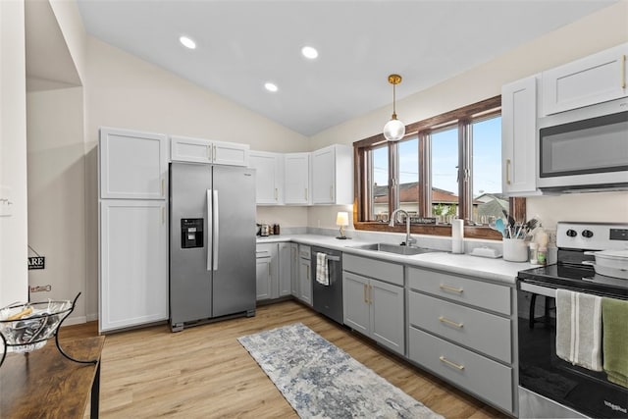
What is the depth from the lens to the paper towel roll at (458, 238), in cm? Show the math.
Opposite edges: (457, 218), (457, 253)
Real size parallel to the image plane ≈ 31.1 cm
Size in the image = 253 − 218 = 35 px
Focal length ≈ 310 px
Depth = focal length × real size / size in the image = 310 × 31.1 / 35 = 275.5 cm
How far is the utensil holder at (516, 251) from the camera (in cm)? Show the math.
Opposite edges: (502, 250), (528, 250)
Real size parallel to the image plane ≈ 18.6 cm
Size in the image = 528 − 502 = 26 px
Depth = focal length × real size / size in the image = 310 × 18.6 / 26 = 221.8 cm
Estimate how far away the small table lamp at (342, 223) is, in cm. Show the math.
Opposite edges: (342, 211), (342, 239)
Real size parallel to the image plane ≈ 37.1 cm
Size in the image = 239 − 211 = 28 px
Depth = focal length × real size / size in the image = 310 × 37.1 / 28 = 410.8 cm
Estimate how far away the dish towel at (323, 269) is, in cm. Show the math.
Opposite edges: (321, 252), (322, 285)
Real size parallel to the image plane ≈ 36.0 cm
Size in the image = √((322 − 321)² + (285 − 252)²) = 33 px
Depth = focal length × real size / size in the image = 310 × 36.0 / 33 = 338.2 cm
